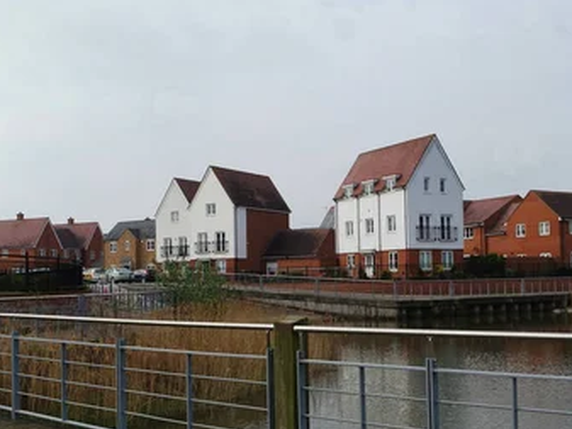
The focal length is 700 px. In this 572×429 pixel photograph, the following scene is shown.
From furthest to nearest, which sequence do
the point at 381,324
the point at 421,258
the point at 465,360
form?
1. the point at 421,258
2. the point at 381,324
3. the point at 465,360

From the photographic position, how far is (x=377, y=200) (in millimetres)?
51046

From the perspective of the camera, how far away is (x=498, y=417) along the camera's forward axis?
36.6ft

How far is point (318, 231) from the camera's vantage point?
56416mm

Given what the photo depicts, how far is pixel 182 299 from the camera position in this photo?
2169 cm

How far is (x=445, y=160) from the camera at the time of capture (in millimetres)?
51625

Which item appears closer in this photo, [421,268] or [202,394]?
[202,394]

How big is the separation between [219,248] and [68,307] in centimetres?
3660

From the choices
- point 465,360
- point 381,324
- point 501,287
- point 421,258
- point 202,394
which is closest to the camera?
point 202,394

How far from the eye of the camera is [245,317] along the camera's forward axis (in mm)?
20672

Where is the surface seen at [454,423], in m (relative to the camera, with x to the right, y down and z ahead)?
(2.73, 3.40, 11.18)

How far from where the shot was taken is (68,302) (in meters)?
19.9

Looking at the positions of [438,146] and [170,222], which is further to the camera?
[170,222]

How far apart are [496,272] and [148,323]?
134 feet

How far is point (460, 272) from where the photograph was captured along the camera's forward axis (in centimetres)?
4370

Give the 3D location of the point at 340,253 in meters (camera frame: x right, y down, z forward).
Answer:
(4.21, 3.03, 53.91)

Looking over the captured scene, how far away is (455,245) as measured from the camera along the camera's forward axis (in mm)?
50828

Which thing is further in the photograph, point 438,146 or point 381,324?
point 438,146

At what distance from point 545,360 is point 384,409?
26.8 ft

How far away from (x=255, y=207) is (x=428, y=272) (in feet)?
56.5

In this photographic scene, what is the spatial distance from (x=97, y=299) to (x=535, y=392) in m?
12.9

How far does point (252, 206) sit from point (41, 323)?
41.1 metres

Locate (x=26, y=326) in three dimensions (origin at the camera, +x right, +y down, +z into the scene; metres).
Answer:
(-5.98, 2.59, 16.15)
